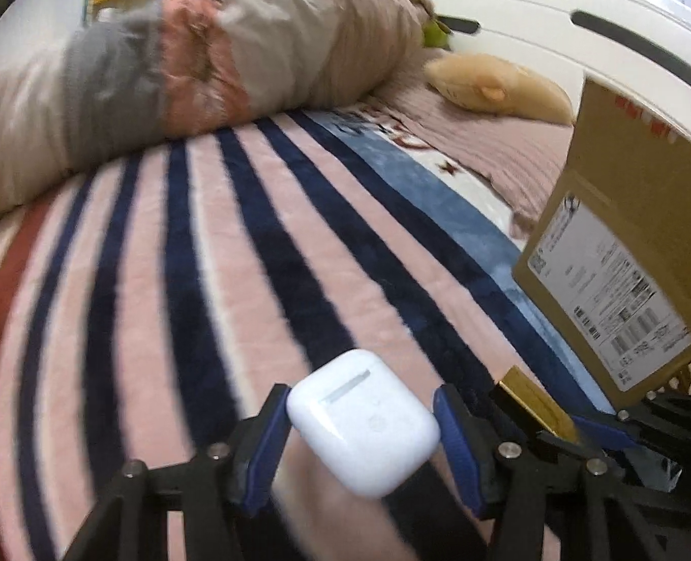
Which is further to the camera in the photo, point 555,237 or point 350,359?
point 555,237

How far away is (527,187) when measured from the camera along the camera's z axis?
29.1 cm

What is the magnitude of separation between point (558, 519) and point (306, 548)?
0.443ft

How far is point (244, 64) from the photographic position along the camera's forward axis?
0.338m

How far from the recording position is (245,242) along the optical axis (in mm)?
230

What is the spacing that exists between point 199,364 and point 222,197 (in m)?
0.179

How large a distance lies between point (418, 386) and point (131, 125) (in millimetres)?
459

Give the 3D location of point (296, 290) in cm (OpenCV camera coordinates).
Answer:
(-3.2, 0.6, 20.1)

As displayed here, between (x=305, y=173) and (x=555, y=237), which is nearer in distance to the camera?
(x=555, y=237)

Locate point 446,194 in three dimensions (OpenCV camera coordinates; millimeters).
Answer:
(108, -96, 320)

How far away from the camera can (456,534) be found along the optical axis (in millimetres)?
103

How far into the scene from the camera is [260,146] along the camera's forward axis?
0.372m

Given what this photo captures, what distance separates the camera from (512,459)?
0.065 meters

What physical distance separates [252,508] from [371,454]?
4.2 centimetres

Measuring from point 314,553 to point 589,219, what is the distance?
0.240 m

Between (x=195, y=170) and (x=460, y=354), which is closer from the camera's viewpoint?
(x=460, y=354)

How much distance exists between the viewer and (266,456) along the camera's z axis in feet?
0.265

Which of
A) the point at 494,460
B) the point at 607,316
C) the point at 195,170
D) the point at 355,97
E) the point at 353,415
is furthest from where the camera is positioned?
the point at 355,97

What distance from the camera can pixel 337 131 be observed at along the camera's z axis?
43.0 centimetres

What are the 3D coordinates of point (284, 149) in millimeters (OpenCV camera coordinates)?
(-78, -167, 367)

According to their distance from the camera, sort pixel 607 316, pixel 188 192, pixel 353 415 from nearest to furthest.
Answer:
1. pixel 353 415
2. pixel 607 316
3. pixel 188 192

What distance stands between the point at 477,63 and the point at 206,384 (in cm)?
50.3

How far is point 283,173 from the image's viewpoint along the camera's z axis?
0.319 metres
